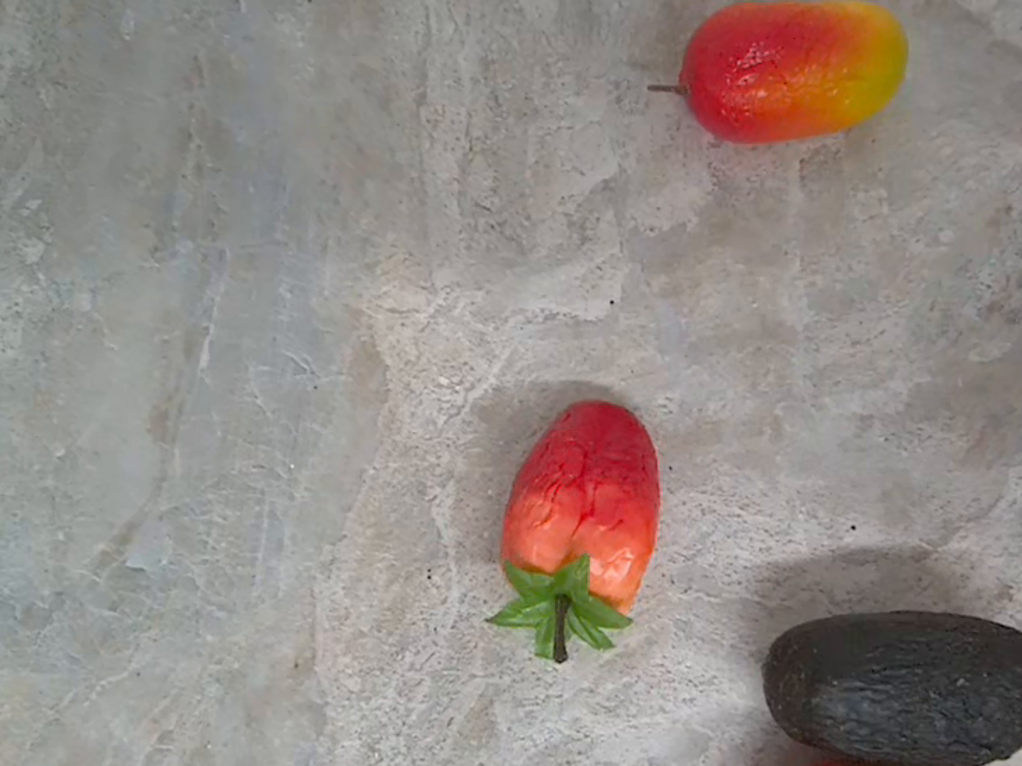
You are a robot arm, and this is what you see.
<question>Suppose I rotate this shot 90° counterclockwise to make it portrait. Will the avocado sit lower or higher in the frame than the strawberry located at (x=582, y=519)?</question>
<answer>higher</answer>
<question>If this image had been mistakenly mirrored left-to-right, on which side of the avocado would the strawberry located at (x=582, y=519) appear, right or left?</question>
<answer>right</answer>
